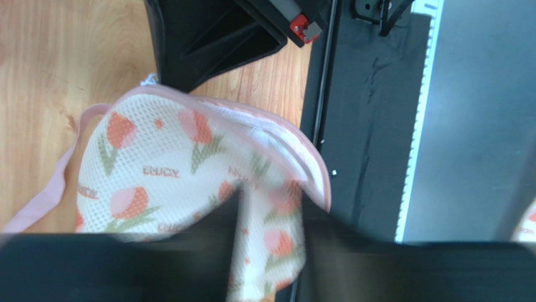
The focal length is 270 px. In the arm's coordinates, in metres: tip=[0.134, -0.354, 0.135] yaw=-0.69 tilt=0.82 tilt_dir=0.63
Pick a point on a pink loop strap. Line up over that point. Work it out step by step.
Pink loop strap: pixel (45, 200)
Going straight down, the gripper lands at: (238, 162)
Offset right in the image ≈ -0.165 m
Offset up in the image ≈ -0.029 m
Image right, in the arm's axes = (cos(yaw), sin(yaw)) = (cos(-0.69), sin(-0.69)) = (0.771, -0.637)
Image up, in the arm's axes = (-sin(yaw), cos(yaw)) = (0.637, 0.771)
Move = offset right · image right + offset up · image up = -0.165 · (0.771, -0.637) + (-0.029) · (0.637, 0.771) = (-0.146, 0.083) m
Goal = tip + move = (0.134, -0.354) + (-0.146, 0.083) = (-0.012, -0.271) m
Length of the move = √((-0.146)² + 0.083²) = 0.168 m
Already lined up (within 0.02 m)? 0.168 ≥ 0.02, so no
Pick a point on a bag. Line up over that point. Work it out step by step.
Bag: pixel (181, 146)
Going straight down, the gripper lands at: (238, 162)
Offset right in the image ≈ -0.048 m
Offset up in the image ≈ 0.022 m
Image right, in the arm's axes = (cos(yaw), sin(yaw)) = (cos(-0.69), sin(-0.69)) = (0.771, -0.637)
Image up, in the arm's axes = (-sin(yaw), cos(yaw)) = (0.637, 0.771)
Move = offset right · image right + offset up · image up = -0.048 · (0.771, -0.637) + 0.022 · (0.637, 0.771) = (-0.023, 0.048) m
Goal = tip + move = (0.134, -0.354) + (-0.023, 0.048) = (0.111, -0.306) m
Length of the move = √((-0.023)² + 0.048²) = 0.053 m
Already lined up (within 0.02 m)? 0.053 ≥ 0.02, so no
